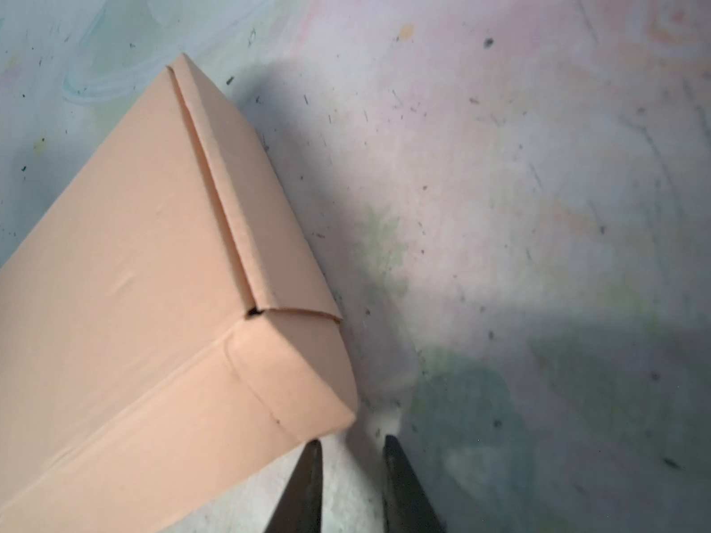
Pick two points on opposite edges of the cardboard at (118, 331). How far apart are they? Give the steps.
True size ≈ 13.6 cm
Edges: (50, 208), (210, 499)
Size in the image = √((210 - 50)² + (499 - 208)²) = 332 px
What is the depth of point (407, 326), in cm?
10.4
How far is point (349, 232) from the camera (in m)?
0.118
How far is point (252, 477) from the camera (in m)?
0.120
